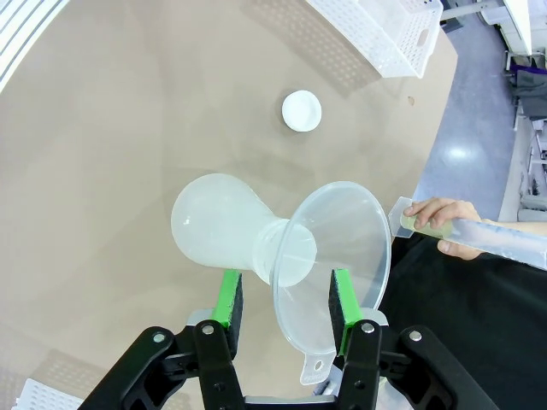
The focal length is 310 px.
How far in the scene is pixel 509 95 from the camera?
8.930 feet

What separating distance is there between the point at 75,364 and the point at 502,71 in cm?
402.7

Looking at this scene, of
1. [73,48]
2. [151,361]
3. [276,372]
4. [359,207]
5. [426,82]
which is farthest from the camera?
[426,82]

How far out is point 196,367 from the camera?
0.10m

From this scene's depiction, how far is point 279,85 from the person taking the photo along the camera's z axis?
0.37 m

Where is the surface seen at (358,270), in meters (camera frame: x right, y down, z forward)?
(0.057, 0.041, 0.203)

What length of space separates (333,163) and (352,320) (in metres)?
0.34

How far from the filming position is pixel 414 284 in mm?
519

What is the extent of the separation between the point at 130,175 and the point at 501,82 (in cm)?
373.3

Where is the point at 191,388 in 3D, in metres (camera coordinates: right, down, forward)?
(-0.113, 0.244, 0.364)

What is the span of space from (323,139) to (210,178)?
0.17 m

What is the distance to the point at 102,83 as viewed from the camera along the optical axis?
0.893 feet

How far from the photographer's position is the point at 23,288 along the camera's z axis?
25.0 cm

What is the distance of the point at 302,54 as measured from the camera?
38.1cm

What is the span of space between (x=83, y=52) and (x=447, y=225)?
0.48 metres

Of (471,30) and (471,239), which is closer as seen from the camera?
(471,239)

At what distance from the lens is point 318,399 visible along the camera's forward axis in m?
0.08

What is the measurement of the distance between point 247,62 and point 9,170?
0.30 metres

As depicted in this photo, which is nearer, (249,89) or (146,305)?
(146,305)

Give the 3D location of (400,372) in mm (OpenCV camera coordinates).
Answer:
(45, 59, 94)

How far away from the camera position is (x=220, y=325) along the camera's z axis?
0.347ft

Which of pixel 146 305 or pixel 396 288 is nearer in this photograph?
pixel 146 305

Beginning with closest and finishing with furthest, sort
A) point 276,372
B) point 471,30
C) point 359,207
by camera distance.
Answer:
point 359,207
point 276,372
point 471,30
